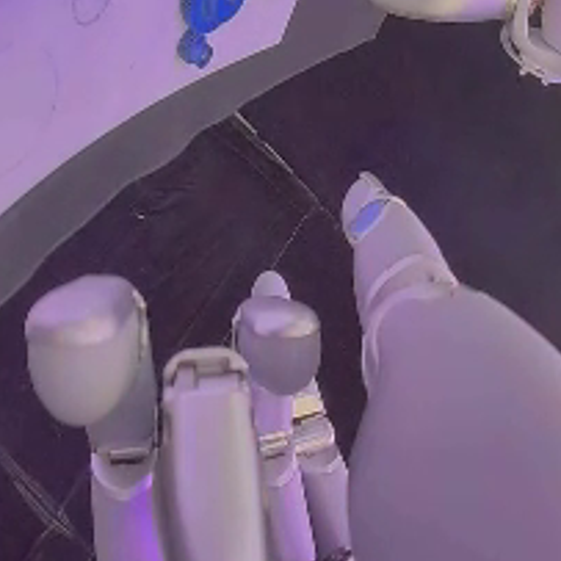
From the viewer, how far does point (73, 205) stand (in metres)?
0.277

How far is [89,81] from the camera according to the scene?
21.4 centimetres

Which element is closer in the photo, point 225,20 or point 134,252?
point 225,20

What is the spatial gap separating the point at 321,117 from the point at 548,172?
2.066 ft

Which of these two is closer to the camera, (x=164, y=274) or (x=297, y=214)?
(x=164, y=274)

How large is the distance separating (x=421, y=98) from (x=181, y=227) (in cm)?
64.4

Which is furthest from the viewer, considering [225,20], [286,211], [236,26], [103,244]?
[286,211]

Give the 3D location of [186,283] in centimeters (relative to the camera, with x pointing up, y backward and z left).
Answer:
(-0.2, -80.5, 20.2)

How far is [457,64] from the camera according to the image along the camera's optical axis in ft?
2.761

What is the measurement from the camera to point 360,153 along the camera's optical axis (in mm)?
971

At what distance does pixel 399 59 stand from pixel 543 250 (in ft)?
1.901

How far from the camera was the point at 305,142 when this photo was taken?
100.7 centimetres

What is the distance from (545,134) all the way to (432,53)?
0.350m

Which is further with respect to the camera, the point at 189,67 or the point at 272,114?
the point at 272,114

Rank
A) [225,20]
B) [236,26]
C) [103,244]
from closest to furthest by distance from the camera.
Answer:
[225,20] → [236,26] → [103,244]

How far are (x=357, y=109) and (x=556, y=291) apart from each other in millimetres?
704

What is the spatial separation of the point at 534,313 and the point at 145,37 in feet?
3.507

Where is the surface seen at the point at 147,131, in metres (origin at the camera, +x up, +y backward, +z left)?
(0.101, -0.310, 0.116)

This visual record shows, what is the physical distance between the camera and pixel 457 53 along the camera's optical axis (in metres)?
0.835

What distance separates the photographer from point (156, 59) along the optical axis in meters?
0.257

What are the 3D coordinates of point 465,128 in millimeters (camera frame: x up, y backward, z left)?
(335, -869, -465)

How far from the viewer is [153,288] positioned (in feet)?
2.544

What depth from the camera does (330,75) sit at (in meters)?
0.952
